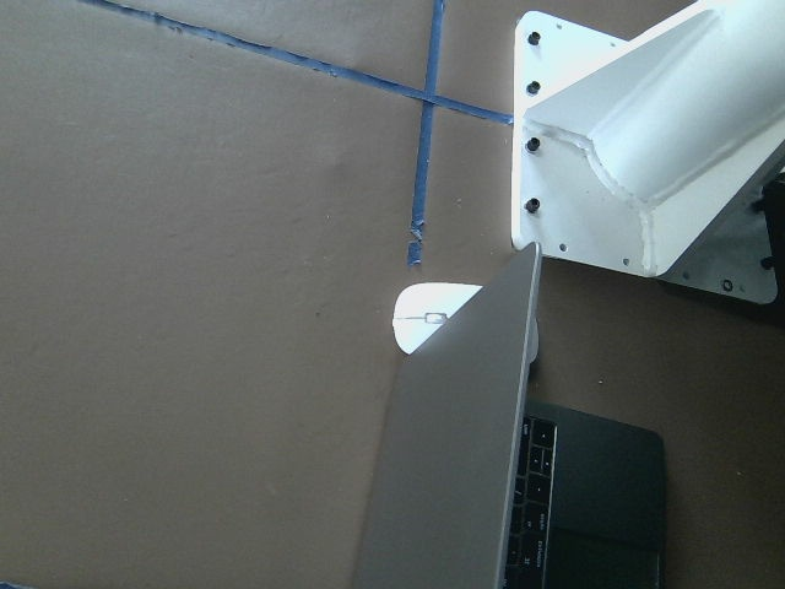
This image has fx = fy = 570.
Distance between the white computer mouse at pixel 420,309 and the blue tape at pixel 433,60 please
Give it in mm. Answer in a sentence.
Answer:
The distance is about 242 mm.
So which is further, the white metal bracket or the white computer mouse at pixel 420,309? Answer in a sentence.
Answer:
It's the white metal bracket.
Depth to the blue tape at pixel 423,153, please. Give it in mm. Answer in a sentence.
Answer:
I'd say 468 mm.
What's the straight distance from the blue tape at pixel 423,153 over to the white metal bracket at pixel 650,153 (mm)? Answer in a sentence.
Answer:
They're about 185 mm apart.
